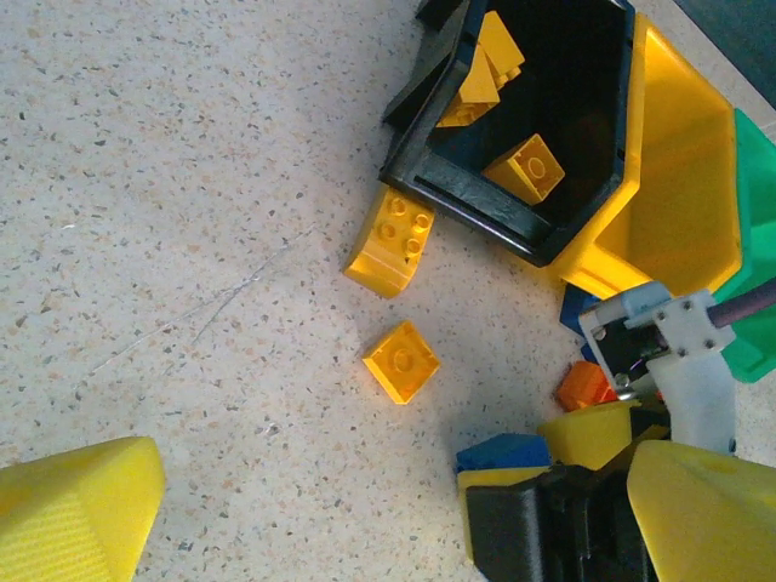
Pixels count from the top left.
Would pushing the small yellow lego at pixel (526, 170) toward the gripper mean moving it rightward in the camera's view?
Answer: no
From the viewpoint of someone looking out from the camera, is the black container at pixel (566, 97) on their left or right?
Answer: right
